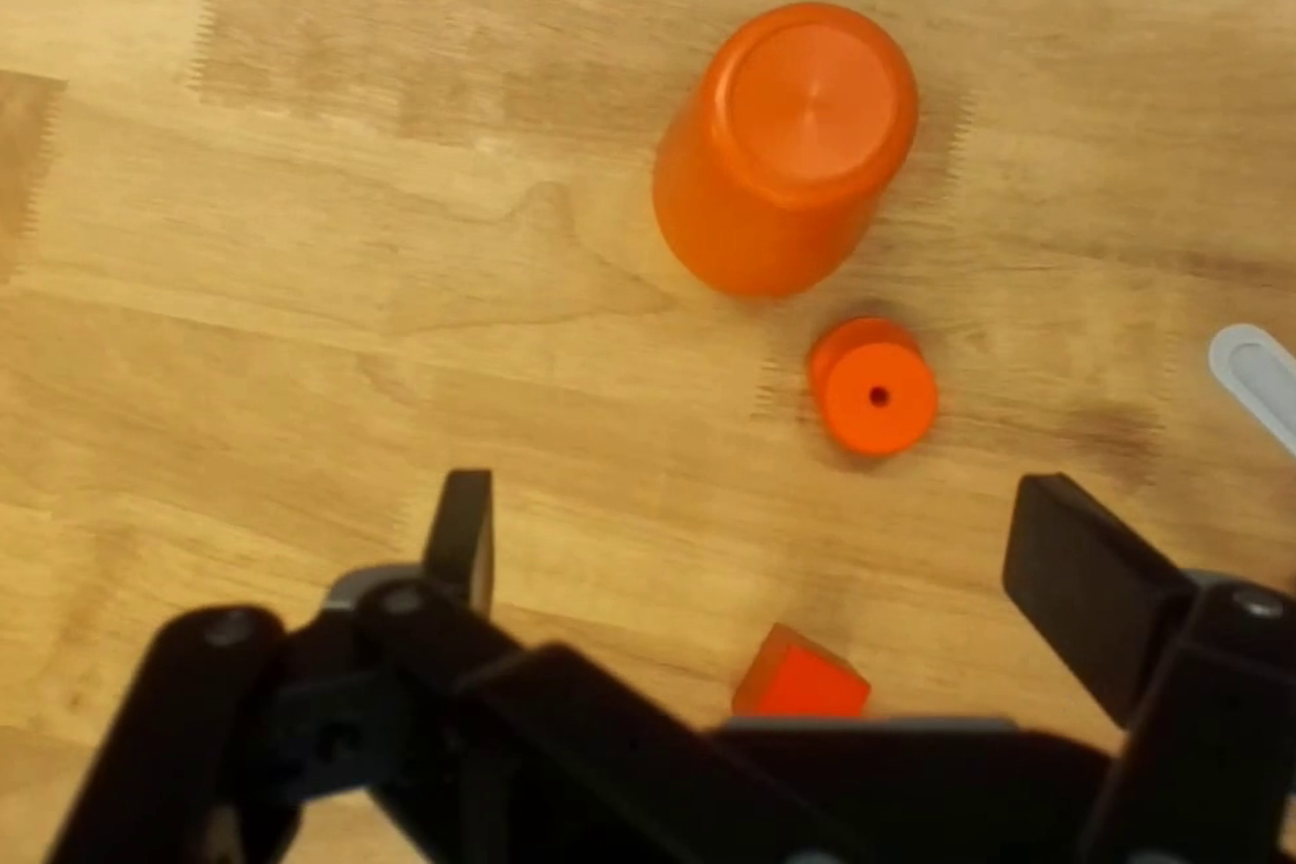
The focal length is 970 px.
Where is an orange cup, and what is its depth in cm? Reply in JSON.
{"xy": [784, 145], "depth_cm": 25.2}
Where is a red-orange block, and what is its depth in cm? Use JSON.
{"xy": [802, 681], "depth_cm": 29.3}
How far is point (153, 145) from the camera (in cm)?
34.8
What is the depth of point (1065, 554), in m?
0.143
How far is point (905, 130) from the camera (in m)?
0.254
